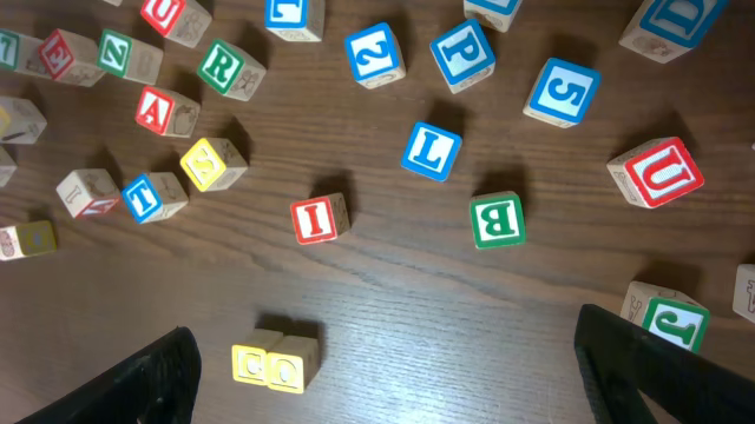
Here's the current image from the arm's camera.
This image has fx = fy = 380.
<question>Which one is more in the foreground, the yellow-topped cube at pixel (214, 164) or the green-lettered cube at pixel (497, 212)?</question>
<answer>the green-lettered cube</answer>
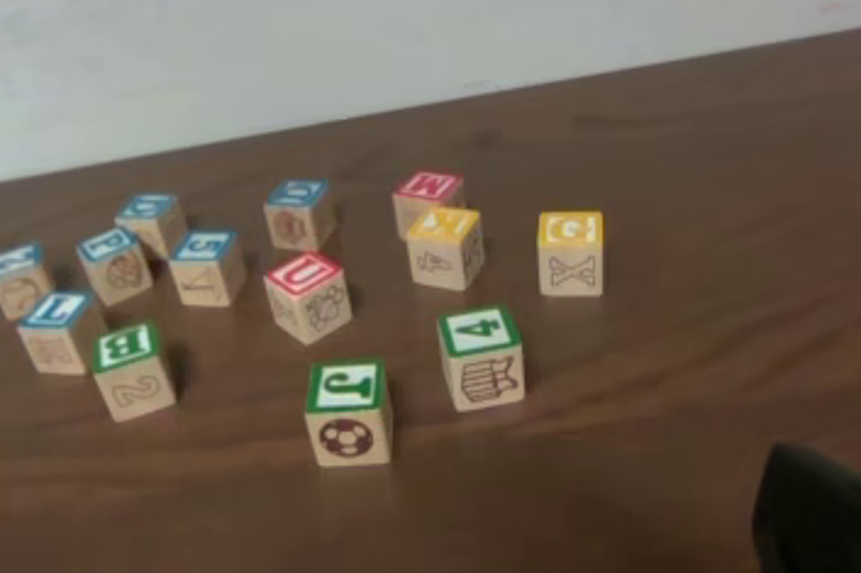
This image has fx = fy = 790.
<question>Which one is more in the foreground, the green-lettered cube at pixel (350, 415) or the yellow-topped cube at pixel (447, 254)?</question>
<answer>the green-lettered cube</answer>
